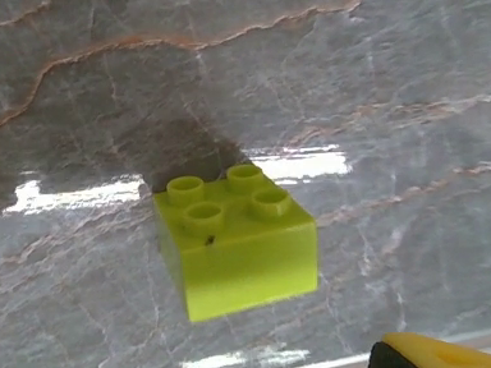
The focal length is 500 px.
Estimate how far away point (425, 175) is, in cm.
15.3
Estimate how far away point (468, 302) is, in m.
0.18
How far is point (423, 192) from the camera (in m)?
0.16
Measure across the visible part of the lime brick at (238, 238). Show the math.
Actual size ≈ 3.4 cm
Edges: (224, 179), (255, 306)
Apparent size = √((255 - 224)² + (306 - 179)²) = 131 px
